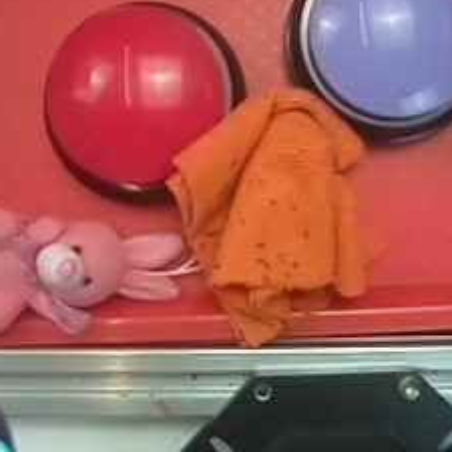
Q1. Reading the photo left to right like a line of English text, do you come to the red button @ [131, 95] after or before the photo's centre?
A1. before

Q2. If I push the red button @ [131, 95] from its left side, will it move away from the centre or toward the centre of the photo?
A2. toward the centre

